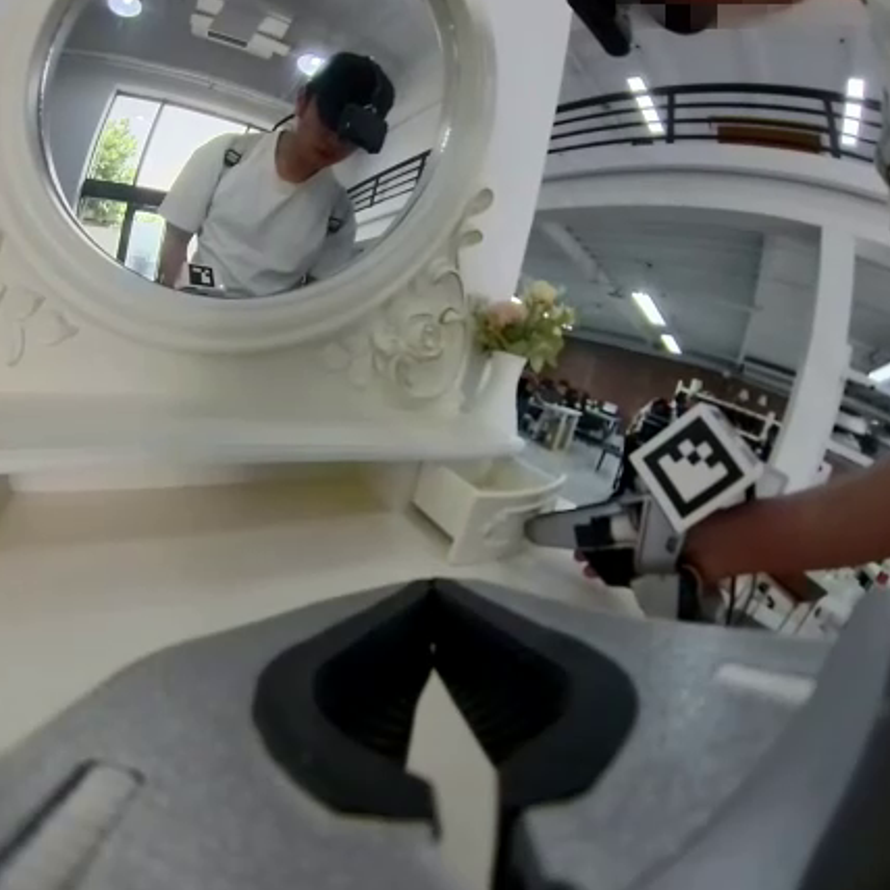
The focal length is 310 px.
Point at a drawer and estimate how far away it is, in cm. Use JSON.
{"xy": [481, 504], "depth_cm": 26.1}
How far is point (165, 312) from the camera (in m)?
0.21
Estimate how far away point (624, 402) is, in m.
4.75
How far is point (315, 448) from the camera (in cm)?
23.0
